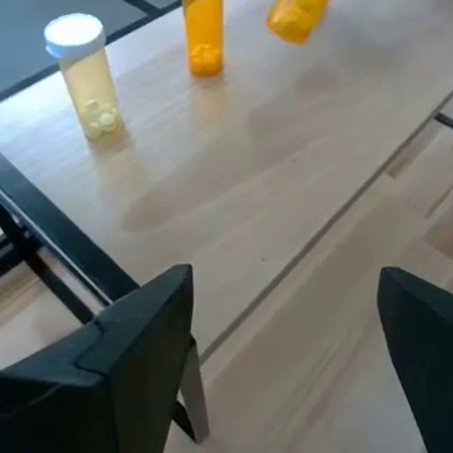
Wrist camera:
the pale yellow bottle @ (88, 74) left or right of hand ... left
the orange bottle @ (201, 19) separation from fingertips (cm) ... 19.7
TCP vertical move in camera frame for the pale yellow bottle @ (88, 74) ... up
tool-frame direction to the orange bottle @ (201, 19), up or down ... up
